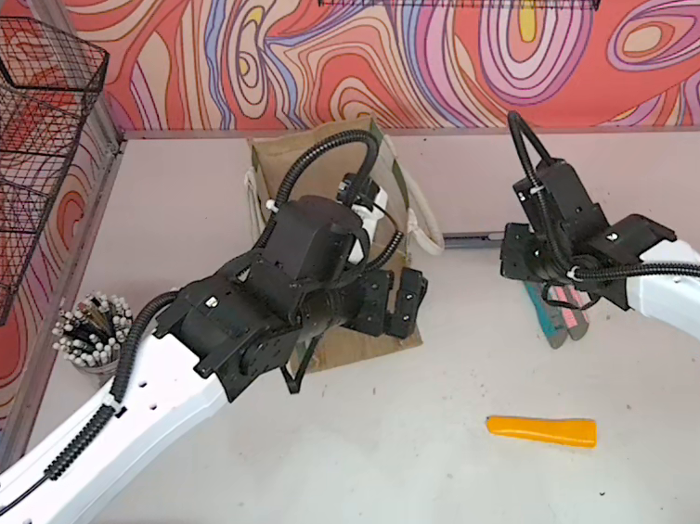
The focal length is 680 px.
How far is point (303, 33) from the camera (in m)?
1.11
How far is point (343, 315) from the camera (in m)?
0.61
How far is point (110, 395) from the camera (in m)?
0.46
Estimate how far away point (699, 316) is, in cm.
55.3
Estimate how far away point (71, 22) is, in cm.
106.5
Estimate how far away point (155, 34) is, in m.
1.11
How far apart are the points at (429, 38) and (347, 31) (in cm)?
13.4
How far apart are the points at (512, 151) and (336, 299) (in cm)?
22.8
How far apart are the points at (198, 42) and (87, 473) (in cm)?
82.4
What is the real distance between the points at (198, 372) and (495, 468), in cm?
51.8
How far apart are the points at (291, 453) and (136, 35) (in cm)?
70.1
